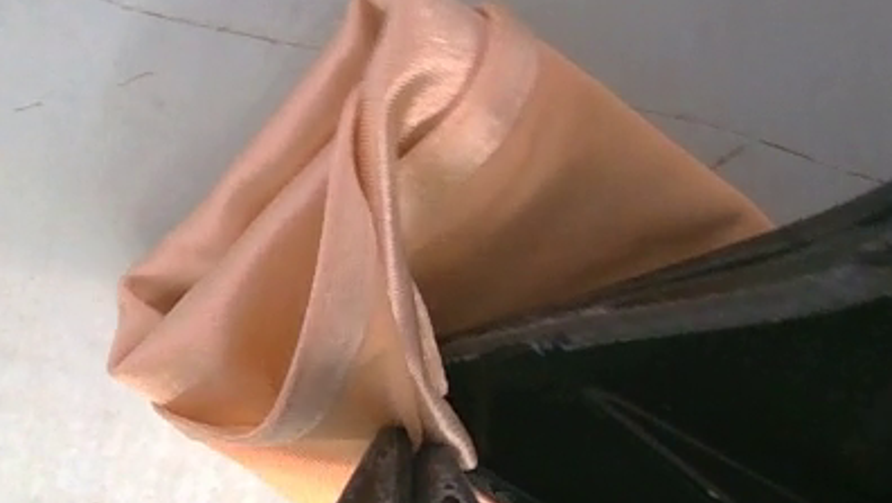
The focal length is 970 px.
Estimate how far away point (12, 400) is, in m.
0.16
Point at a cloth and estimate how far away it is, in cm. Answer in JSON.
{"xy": [453, 188], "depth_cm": 14.7}
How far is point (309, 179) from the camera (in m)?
0.15
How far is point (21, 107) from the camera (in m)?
0.15
